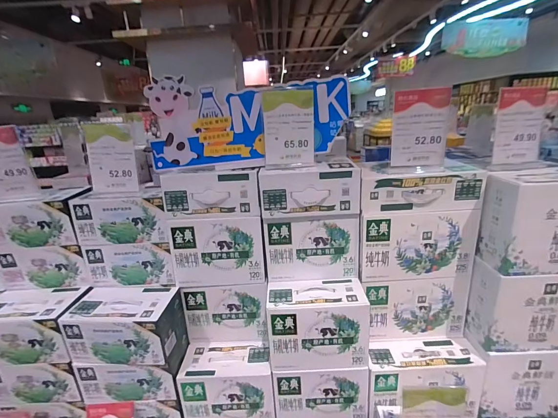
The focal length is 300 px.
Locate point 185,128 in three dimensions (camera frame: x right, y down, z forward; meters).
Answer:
(-0.310, -0.269, 1.004)

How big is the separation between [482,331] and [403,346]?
0.241m

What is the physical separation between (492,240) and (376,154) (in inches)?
35.34

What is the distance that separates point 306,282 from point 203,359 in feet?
1.414

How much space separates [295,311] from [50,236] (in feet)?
2.862

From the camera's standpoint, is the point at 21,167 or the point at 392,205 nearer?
the point at 392,205

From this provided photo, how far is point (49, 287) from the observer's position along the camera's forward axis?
108.1cm

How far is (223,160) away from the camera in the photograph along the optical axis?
1.005 metres

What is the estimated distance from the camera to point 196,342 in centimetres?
107.6

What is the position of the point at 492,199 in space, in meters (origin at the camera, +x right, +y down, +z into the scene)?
(0.595, -0.025, 0.842)

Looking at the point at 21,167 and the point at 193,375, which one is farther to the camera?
the point at 21,167

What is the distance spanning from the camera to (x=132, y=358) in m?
0.889

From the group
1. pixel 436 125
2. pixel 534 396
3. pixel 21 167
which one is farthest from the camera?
pixel 21 167

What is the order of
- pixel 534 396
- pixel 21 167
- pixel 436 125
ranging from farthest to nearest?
pixel 21 167 > pixel 534 396 > pixel 436 125

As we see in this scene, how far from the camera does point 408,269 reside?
0.939 meters

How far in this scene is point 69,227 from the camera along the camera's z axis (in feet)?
3.334

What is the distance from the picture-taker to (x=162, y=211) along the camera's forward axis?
94.6 cm

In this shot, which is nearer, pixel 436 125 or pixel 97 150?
pixel 436 125

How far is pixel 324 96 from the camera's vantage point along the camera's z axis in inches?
35.77

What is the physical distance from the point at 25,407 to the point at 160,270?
65.4cm

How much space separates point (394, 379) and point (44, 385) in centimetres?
112.7

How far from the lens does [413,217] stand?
0.886 meters

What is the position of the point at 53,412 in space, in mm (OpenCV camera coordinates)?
(-765, 693, 1025)
